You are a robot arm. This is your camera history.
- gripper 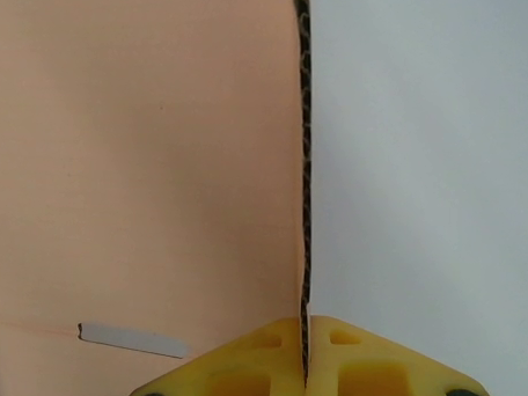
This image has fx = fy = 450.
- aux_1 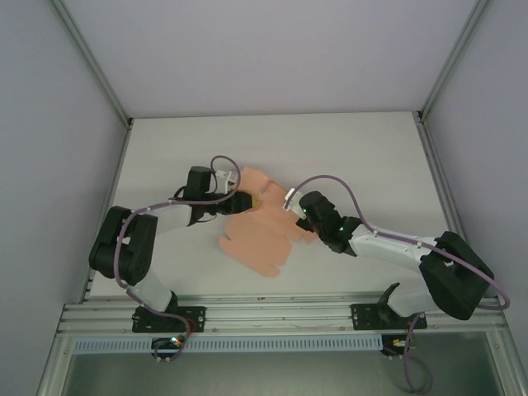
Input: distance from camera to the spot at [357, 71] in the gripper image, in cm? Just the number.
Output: 26.7
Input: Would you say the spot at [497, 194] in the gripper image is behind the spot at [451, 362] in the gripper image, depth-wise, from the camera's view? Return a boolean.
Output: true
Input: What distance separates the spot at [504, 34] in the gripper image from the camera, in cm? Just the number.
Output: 37.2
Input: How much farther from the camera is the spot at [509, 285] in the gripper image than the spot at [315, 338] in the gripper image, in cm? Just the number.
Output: 21.3
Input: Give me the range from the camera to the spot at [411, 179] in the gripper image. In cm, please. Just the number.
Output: 26.9
